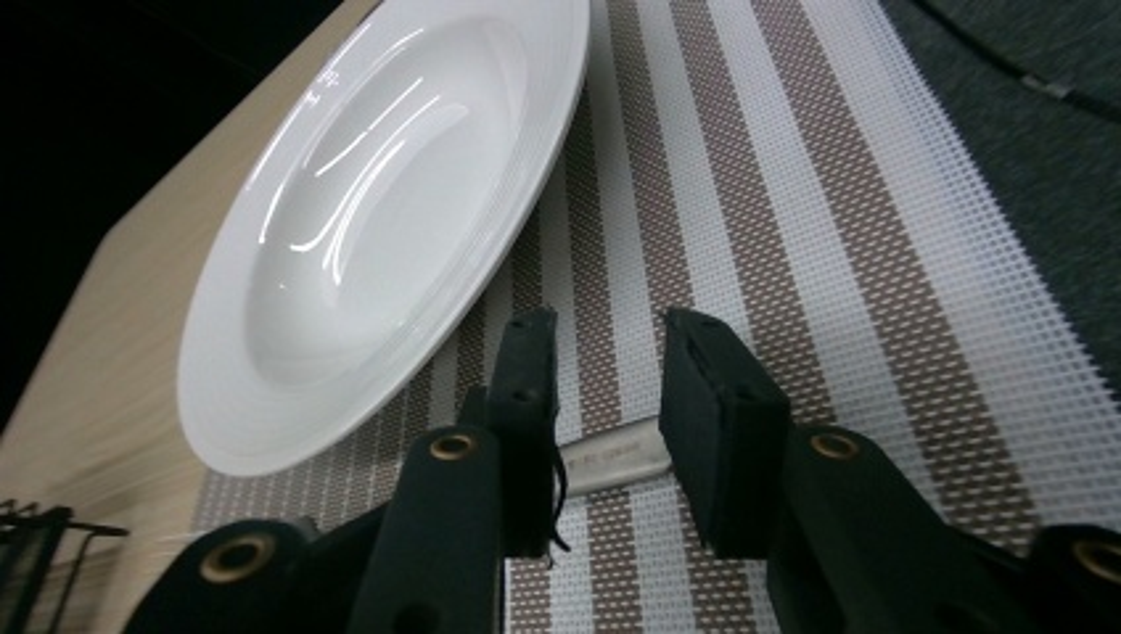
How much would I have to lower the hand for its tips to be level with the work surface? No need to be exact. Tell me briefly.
The fingertips are 1 inch off the work surface.
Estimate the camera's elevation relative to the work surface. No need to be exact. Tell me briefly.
The camera is 5 inches above the work surface.
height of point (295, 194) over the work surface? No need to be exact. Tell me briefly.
Relative to the work surface, the height of point (295, 194) is 1 inch.
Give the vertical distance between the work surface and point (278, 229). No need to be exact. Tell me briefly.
Point (278, 229) is 1 inch above the work surface.
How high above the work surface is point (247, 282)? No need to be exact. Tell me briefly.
Measured up from the work surface, point (247, 282) is at 1 inch.
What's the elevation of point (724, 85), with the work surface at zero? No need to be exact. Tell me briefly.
Point (724, 85) is 0 inches above the work surface.
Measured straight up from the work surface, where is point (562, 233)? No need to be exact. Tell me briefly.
Relative to the work surface, the height of point (562, 233) is 0 inches.
